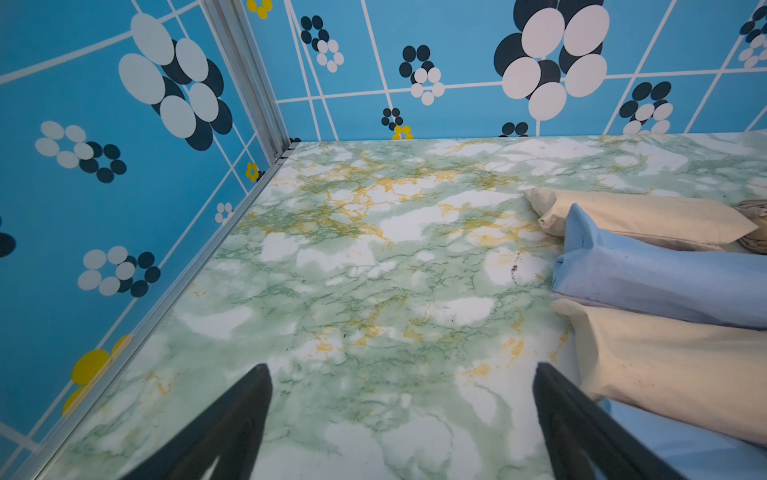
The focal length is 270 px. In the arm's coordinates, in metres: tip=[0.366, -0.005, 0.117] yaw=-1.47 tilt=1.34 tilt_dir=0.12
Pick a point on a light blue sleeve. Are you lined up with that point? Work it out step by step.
Light blue sleeve: at (707, 287)
Going straight down, the gripper lands at: (407, 457)
Gap right in the picture ~ 0.203 m
Gap up in the picture ~ 0.071 m
Picture right, in the arm's axes = (cos(yaw), sin(yaw)) = (cos(-1.47), sin(-1.47)) = (0.101, -0.995)
Picture up, in the arm's axes = (-sin(yaw), cos(yaw)) = (0.995, 0.101)
Move = gap right * picture right + gap up * picture up = 0.203 * (0.101, -0.995) + 0.071 * (0.995, 0.101) = (0.091, -0.195) m
Goal = tip + move = (0.366, -0.005) + (0.091, -0.195) = (0.457, -0.200) m
Length of the move = sqrt(0.091**2 + (-0.195)**2) = 0.215 m
Lined up (within 0.02 m)? 0.215 >= 0.02, so no
